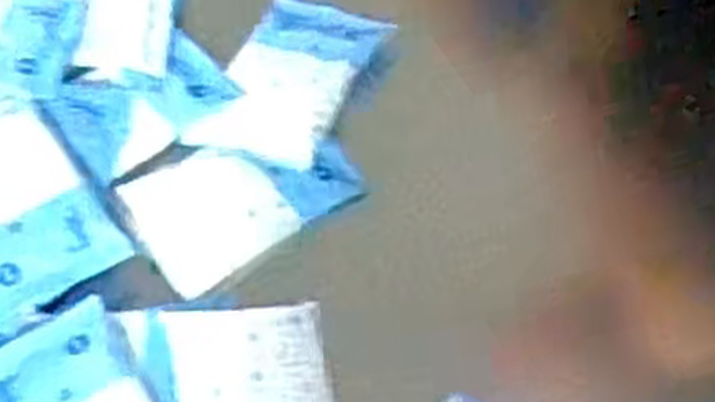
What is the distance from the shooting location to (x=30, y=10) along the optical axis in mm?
749

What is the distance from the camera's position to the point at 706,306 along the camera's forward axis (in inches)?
39.57

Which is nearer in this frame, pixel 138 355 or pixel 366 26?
pixel 138 355

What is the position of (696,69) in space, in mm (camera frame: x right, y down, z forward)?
(255, -99, 927)

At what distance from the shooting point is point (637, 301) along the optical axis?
1.044 meters

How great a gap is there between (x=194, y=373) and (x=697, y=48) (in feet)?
1.600

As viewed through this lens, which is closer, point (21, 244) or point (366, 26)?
point (21, 244)

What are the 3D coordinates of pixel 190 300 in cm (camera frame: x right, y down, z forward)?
(-9.7, 5.8, 69.4)

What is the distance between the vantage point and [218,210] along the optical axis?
2.361 ft

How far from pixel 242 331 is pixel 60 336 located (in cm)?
9.9

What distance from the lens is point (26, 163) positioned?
27.85 inches

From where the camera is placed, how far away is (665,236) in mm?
1009

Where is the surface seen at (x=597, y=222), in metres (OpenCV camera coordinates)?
(0.208, 0.019, 1.063)

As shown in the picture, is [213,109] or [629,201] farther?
[629,201]

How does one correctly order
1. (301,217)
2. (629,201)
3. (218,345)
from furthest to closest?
(629,201) → (301,217) → (218,345)

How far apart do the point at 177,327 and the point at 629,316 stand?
52.2 cm

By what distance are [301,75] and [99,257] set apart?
18.4 centimetres

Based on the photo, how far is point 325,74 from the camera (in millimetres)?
771

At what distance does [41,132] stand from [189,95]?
0.322ft

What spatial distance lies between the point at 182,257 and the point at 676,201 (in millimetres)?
465

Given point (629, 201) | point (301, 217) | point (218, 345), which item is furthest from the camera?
point (629, 201)

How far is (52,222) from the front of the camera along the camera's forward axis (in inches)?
27.19

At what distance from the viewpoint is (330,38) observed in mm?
794
